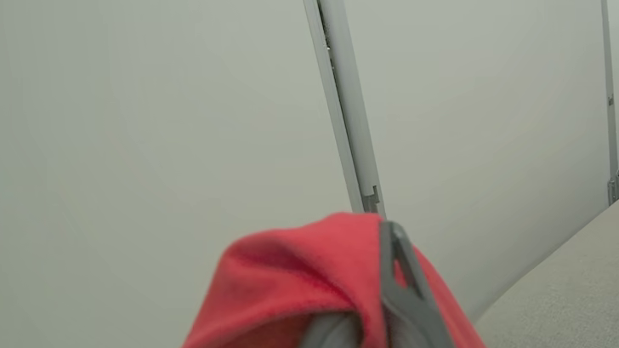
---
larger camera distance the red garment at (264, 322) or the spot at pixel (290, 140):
the spot at pixel (290, 140)
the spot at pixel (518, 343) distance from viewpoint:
45.7cm
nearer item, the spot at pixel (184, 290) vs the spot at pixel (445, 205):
the spot at pixel (184, 290)
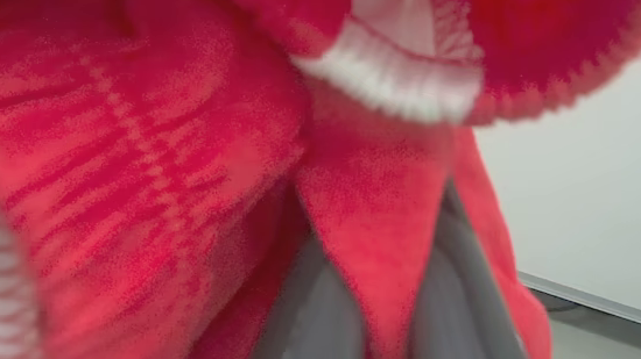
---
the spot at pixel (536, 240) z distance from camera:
68.2cm
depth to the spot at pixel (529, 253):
69.4cm
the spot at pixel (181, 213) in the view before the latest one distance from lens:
58.5cm
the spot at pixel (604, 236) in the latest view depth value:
63.7cm
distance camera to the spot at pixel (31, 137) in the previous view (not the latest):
50.2cm
